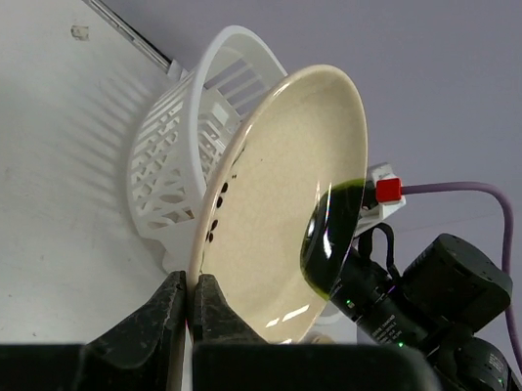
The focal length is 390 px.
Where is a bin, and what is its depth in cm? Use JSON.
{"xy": [180, 156], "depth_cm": 39.4}
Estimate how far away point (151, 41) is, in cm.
60.6
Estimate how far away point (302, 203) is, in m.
0.21
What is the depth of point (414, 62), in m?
0.56
